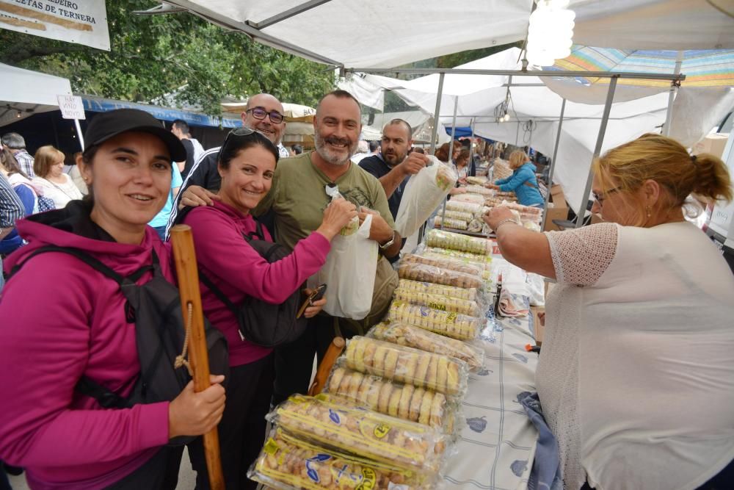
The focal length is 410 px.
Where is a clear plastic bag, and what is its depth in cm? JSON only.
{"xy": [360, 433], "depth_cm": 96.6}
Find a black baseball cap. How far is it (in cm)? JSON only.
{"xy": [131, 123], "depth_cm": 85.9}
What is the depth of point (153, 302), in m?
0.888
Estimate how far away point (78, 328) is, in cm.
79.6
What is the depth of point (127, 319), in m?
0.871
